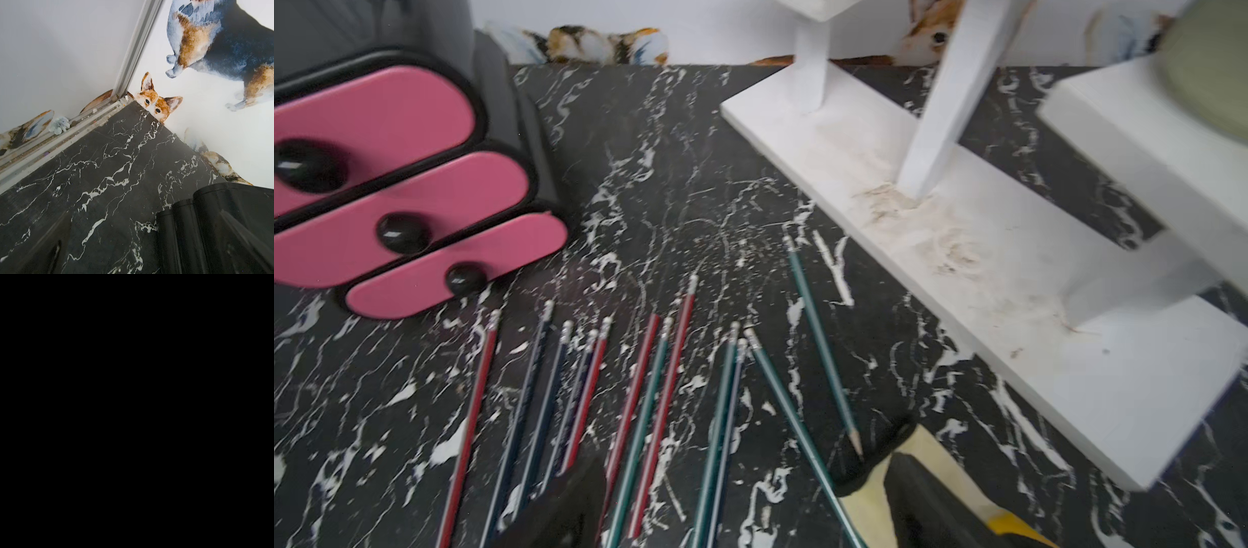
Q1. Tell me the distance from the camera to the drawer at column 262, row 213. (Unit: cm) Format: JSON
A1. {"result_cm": 18.4}

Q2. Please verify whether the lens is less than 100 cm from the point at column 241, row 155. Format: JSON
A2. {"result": true}

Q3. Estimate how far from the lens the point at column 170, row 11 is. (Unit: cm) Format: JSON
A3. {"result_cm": 36.8}

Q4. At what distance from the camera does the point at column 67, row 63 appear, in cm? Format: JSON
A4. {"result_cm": 30.2}

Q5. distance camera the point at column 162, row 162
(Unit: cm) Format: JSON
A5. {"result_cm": 41.4}

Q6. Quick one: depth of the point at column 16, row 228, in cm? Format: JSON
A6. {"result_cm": 23.4}

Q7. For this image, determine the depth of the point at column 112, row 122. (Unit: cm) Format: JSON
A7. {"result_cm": 42.4}

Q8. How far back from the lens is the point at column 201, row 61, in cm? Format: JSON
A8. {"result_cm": 38.5}

